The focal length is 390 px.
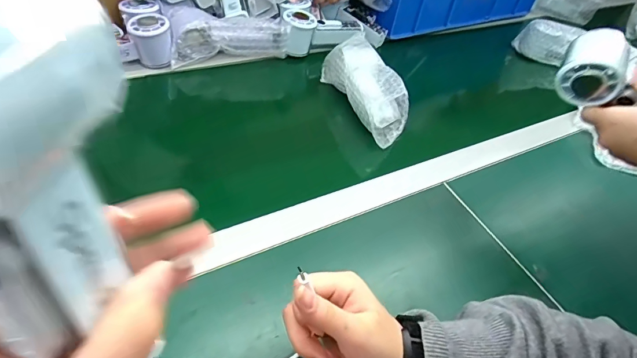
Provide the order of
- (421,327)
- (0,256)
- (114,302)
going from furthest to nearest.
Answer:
(421,327) > (114,302) > (0,256)

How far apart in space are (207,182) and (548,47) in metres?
0.824

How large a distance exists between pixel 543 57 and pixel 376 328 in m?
0.772

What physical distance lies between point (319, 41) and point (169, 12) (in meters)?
0.245

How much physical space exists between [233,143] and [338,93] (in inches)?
16.53

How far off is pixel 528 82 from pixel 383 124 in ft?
1.541

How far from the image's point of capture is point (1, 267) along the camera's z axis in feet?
0.319

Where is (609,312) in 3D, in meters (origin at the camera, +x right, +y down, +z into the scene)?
(0.358, 0.164, 0.477)

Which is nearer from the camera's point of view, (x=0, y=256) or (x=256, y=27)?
(x=0, y=256)

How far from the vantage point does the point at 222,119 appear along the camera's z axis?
940 millimetres

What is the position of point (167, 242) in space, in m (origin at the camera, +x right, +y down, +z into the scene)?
(-0.070, 0.029, 0.179)

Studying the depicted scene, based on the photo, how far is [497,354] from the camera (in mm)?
293

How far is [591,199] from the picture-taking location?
1.465ft

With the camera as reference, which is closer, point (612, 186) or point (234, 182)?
point (612, 186)

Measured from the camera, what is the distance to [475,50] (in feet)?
3.078

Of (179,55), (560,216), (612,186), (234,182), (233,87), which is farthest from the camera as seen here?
(234,182)

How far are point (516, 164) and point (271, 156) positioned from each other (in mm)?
572

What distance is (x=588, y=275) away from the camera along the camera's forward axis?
482 millimetres

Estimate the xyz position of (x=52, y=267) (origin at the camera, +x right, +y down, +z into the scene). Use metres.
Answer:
(-0.073, 0.025, 0.107)

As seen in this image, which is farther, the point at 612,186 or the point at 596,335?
the point at 612,186

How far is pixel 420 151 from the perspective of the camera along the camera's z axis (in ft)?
3.495

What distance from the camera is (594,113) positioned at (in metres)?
0.379

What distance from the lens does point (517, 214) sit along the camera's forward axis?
1.794ft
